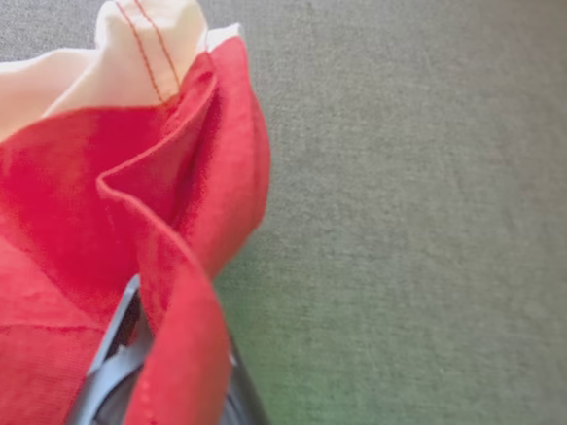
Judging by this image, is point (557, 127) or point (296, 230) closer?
point (296, 230)

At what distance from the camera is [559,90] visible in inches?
8.71

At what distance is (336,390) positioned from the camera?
0.133m

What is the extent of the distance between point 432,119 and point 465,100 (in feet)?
0.062

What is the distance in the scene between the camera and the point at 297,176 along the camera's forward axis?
0.543 ft

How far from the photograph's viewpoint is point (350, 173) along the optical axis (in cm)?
17.1

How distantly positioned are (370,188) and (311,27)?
0.080 meters

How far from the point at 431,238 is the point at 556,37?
0.132 meters

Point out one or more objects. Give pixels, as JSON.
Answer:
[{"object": "hem", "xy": [168, 400]}]

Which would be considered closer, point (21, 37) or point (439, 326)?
point (439, 326)

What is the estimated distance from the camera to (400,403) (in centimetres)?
13.6

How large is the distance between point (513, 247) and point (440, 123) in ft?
0.167

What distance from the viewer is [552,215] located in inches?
7.20

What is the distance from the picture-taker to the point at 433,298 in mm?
155

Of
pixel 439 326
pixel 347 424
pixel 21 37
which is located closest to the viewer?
pixel 347 424

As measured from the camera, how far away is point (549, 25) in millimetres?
245

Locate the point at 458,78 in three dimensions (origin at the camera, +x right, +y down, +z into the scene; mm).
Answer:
(65, -52, 211)

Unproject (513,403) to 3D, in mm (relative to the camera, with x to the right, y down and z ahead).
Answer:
(61, 52, 145)
